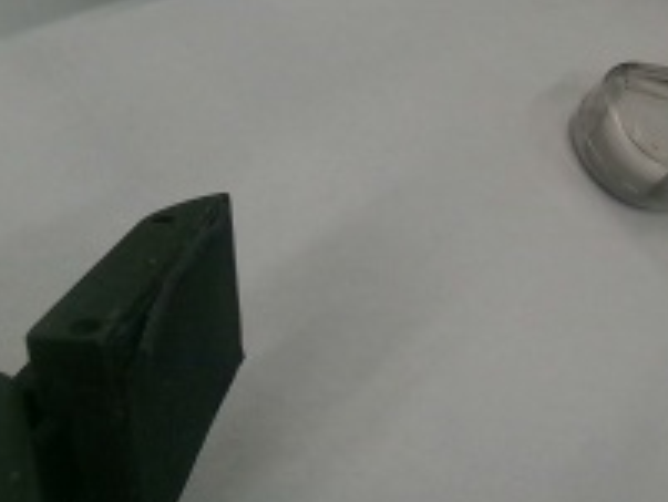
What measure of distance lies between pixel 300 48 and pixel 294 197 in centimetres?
4.6

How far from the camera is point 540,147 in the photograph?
0.20 meters

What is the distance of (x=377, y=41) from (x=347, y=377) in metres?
0.10

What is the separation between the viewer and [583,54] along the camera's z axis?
8.83 inches

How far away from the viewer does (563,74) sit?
8.50 inches

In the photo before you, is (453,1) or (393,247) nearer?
(393,247)

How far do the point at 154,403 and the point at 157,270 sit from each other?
1.4 centimetres

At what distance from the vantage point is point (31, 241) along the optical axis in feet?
0.47

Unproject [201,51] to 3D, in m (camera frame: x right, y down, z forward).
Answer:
(-0.031, -0.048, 0.176)

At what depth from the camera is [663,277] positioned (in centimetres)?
18.8

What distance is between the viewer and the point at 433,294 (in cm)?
16.4

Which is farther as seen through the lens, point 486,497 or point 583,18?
point 583,18

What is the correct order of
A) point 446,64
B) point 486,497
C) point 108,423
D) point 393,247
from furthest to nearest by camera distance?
point 446,64, point 393,247, point 486,497, point 108,423

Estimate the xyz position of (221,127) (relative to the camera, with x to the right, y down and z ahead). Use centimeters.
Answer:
(-2.5, -2.8, 16.8)

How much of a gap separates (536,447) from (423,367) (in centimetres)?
3.0

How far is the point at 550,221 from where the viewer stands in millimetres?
185

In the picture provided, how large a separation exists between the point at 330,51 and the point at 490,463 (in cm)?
11.1

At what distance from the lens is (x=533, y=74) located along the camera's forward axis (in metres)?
0.21

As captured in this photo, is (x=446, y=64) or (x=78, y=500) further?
(x=446, y=64)

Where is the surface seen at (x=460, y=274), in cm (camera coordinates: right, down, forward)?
(3.0, 0.5, 16.9)

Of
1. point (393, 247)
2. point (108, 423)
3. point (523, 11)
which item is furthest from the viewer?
point (523, 11)

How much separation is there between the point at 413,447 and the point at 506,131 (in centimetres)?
9.5

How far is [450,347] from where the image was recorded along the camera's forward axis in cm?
15.9
